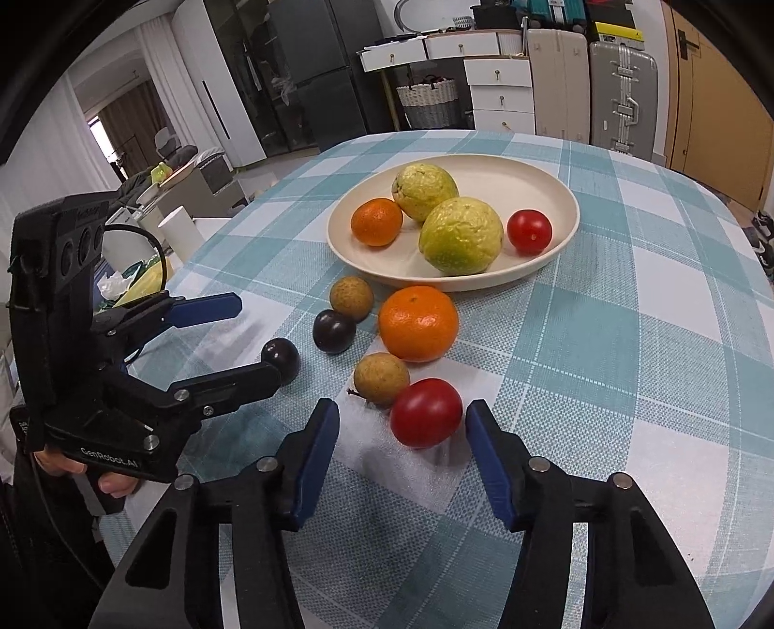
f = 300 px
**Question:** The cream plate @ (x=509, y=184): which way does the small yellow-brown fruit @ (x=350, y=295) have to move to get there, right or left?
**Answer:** Right

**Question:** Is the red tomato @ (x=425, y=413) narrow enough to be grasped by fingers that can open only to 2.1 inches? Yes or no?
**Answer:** Yes

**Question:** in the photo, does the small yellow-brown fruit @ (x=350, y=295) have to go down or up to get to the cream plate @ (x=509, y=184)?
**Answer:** Up

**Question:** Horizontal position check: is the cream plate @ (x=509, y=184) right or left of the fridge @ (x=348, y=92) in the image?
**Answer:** Right

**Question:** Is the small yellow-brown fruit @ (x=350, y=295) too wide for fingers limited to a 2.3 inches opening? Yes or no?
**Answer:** No

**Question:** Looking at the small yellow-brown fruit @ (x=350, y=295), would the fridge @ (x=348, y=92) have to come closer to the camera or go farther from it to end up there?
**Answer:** Closer

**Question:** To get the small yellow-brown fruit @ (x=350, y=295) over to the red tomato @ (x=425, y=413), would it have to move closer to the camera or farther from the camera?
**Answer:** Closer

